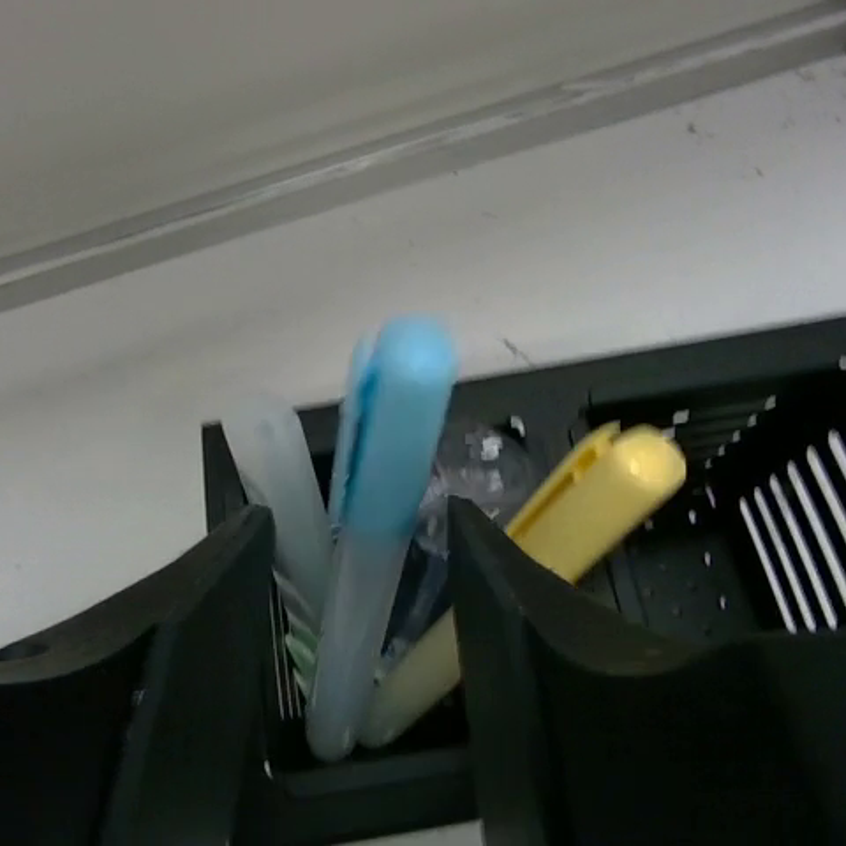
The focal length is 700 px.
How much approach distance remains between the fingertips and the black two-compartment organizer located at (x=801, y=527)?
3.6 cm along the approach axis.
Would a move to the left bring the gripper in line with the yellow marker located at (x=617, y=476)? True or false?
False.
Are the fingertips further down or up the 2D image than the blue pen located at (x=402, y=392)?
In the 2D image, the fingertips appear further down.
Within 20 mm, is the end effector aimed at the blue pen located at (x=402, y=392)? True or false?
False.
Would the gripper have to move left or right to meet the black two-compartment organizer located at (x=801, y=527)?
Right, I think.
